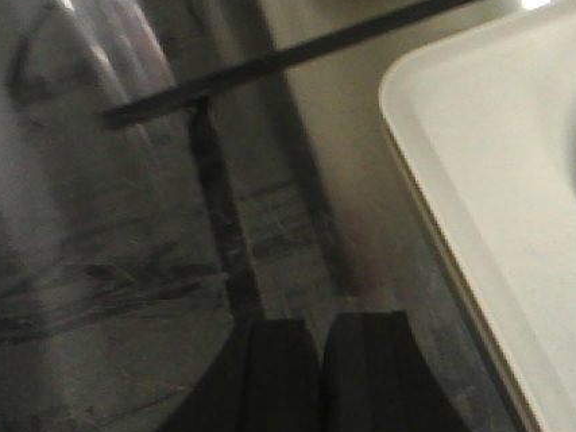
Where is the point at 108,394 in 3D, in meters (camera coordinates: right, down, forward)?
(-0.081, 0.081, 0.310)

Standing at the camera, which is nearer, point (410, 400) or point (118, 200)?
point (410, 400)

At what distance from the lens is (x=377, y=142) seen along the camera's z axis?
0.349 meters

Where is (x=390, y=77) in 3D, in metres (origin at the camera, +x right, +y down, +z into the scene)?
(0.056, -0.075, 0.354)

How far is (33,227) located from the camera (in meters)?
0.371

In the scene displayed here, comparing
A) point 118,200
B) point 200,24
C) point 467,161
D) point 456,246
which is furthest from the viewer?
point 200,24

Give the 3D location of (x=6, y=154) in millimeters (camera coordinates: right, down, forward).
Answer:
(-167, -37, 404)

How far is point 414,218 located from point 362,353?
0.225 m

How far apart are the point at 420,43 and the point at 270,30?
0.095 m

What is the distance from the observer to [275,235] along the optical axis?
33.4cm

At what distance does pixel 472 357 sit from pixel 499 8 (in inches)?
8.16

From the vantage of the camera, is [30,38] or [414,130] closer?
[414,130]

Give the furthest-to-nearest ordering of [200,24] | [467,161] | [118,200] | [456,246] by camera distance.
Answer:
[200,24] → [118,200] → [467,161] → [456,246]

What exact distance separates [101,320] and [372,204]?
14.4 centimetres

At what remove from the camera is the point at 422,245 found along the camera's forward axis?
12.31 inches

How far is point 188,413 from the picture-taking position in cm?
8.9

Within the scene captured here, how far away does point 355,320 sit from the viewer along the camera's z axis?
111 mm

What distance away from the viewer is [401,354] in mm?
102

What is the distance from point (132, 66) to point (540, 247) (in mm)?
268

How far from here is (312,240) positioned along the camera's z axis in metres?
0.328

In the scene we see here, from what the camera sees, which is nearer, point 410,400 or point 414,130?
point 410,400

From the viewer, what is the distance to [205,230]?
345 millimetres

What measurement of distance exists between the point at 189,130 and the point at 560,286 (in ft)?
0.708
